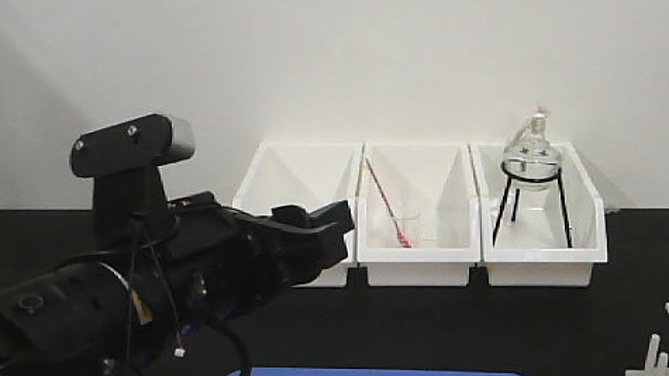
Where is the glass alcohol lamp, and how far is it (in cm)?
(533, 162), 94.3 cm
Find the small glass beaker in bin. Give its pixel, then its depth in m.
(407, 230), 0.993 m
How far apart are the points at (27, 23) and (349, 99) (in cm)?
46.0
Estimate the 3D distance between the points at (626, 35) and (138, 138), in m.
0.788
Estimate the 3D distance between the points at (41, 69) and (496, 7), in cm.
65.4
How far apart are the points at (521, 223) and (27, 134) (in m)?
0.750
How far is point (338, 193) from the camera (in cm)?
106.3
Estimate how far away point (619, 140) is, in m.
1.039
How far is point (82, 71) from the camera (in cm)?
100.3
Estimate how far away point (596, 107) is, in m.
1.017
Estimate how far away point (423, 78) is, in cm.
100.4
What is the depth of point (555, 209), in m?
1.060
